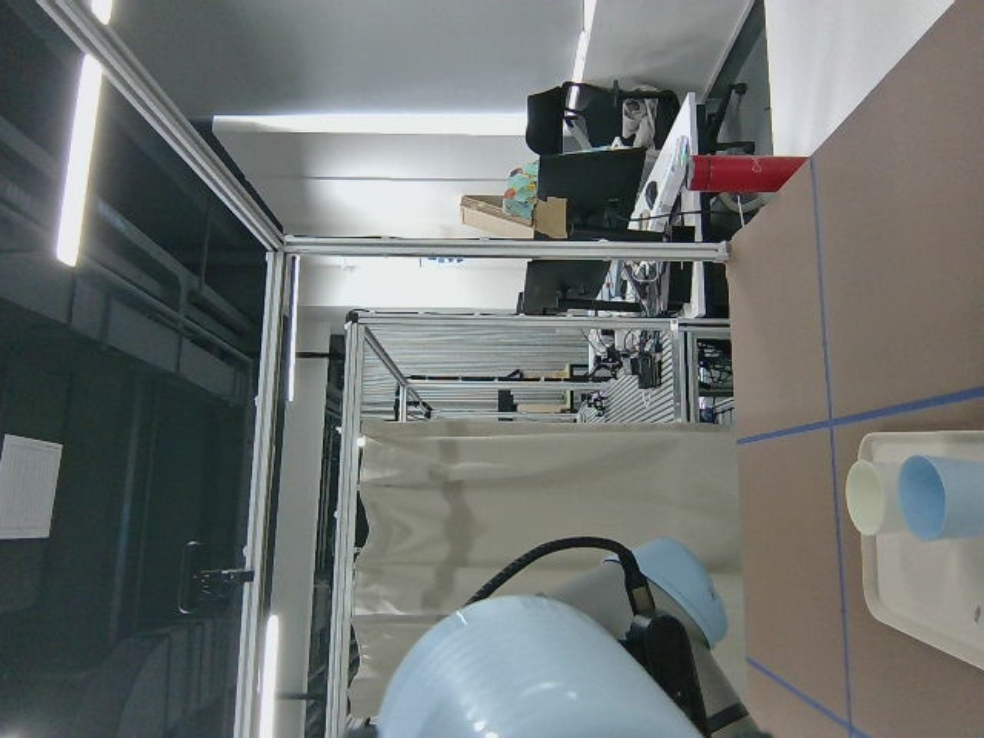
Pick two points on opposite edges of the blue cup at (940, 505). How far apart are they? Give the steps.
Physical size ≈ 7.0 cm
Opposite edges: (940, 457), (940, 538)
Apparent size = 538 - 457 = 81 px
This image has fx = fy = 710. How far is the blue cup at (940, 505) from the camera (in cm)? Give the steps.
Distance from the camera = focal length * physical size / apparent size = 710 * 7.0 / 81 = 61.4 cm
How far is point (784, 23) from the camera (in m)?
1.401
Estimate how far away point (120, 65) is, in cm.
80.5
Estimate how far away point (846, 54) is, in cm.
115.5
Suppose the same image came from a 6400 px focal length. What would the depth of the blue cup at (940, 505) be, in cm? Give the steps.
Distance from the camera = focal length * physical size / apparent size = 6400 * 7.0 / 81 = 553.1 cm
